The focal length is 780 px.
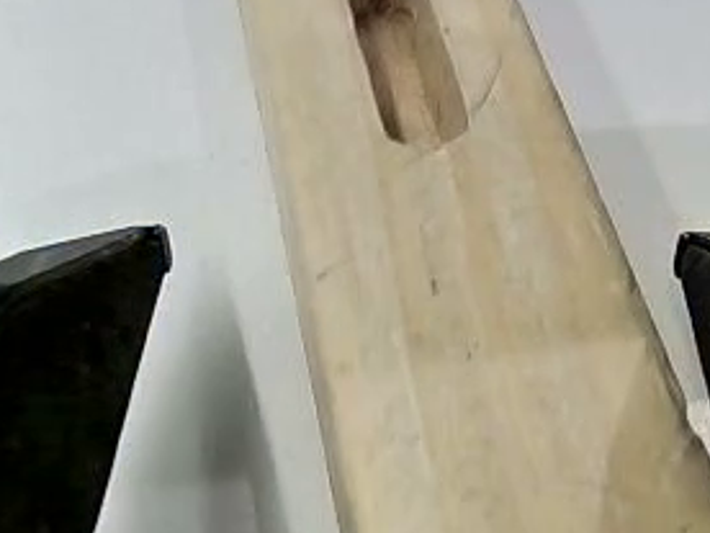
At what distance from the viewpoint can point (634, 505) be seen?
0.076 m

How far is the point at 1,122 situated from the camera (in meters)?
0.123

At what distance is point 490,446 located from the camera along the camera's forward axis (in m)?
0.078

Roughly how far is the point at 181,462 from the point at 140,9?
0.243 ft

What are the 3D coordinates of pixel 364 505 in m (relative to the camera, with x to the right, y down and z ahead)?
(0.001, 0.022, 0.076)

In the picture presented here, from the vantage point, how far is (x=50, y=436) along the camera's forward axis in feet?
0.251

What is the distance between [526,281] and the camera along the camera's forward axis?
85 millimetres

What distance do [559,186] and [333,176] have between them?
0.027 metres

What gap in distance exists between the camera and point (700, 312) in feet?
0.276

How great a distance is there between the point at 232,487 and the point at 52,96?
66 mm

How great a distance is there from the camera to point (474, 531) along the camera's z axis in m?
0.075

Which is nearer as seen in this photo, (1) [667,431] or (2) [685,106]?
(1) [667,431]

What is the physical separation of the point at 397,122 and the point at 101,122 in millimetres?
51

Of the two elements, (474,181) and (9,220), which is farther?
(9,220)

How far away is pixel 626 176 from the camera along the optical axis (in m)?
0.119

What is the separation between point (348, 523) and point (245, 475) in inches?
1.11

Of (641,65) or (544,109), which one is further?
(641,65)

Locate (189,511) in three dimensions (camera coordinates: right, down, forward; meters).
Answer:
(-0.020, 0.029, 0.101)

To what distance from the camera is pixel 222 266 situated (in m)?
0.114

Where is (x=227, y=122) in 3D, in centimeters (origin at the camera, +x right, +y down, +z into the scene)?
(-2.0, -2.3, 12.3)

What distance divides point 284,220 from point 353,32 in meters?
0.027
